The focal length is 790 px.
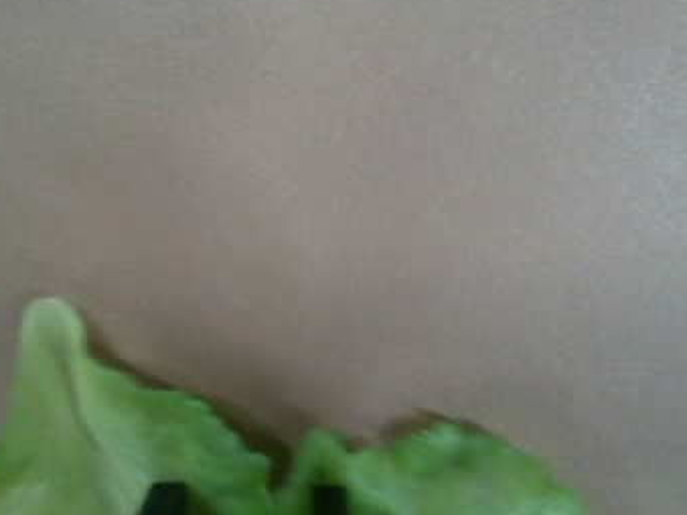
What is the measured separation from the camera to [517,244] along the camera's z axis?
0.15 meters

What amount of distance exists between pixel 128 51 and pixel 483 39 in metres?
0.06

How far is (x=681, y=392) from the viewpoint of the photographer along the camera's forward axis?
0.16 meters

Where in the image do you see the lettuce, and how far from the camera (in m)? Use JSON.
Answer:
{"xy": [67, 438], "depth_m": 0.150}

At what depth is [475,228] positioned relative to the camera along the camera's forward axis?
14.9 cm

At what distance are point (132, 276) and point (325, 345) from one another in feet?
0.13

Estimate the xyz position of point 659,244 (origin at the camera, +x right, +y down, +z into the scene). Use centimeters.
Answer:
(5.9, -0.2, 15.0)

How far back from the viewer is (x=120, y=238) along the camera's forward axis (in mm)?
149

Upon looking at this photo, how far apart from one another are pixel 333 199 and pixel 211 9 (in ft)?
0.13

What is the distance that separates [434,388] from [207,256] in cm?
5.2

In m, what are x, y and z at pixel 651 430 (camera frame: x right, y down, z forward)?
(0.061, 0.034, 0.159)

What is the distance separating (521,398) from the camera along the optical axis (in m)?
0.16

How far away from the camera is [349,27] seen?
14.0 cm

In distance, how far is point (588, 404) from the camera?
0.16m

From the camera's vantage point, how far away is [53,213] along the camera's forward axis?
148mm
